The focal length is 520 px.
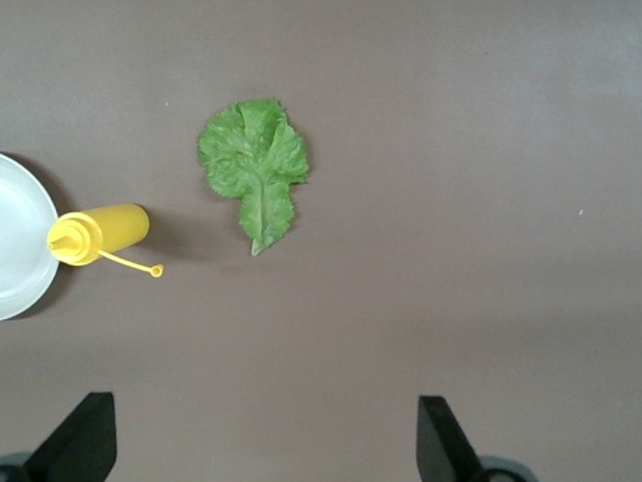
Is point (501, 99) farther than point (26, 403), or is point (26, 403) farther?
point (26, 403)

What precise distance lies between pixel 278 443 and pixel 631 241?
0.48 m

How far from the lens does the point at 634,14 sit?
1.835 ft

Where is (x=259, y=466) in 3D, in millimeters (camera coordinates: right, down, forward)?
(-75, 274, 635)

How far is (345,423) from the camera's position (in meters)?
0.63

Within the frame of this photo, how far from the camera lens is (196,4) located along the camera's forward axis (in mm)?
550

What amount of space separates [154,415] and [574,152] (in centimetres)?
57.8

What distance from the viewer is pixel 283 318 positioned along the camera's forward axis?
607 millimetres

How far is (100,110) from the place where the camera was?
0.57 m

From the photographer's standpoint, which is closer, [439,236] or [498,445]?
[439,236]

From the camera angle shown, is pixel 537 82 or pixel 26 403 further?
pixel 26 403

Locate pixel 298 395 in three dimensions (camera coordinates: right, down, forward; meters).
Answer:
(-0.028, 0.184, 0.622)

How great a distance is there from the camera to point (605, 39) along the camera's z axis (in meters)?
0.56

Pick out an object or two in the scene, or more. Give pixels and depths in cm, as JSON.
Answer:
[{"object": "yellow squeeze bottle", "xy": [99, 232], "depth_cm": 45.3}, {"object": "green lettuce leaf", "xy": [255, 164], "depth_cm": 56.4}]

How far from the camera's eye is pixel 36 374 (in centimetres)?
61.3

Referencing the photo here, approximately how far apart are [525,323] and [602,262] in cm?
11.3

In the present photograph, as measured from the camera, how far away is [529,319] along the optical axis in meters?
0.61

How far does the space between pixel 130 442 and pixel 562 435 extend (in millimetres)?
522
